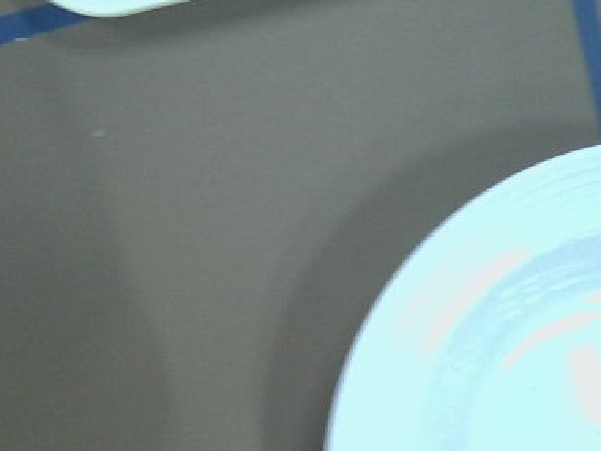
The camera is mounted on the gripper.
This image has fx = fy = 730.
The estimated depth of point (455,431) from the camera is 0.27m.
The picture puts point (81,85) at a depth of 0.27m.
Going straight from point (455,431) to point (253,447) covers 0.08m.
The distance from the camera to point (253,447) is 0.28m.
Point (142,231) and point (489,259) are 0.13m apart.
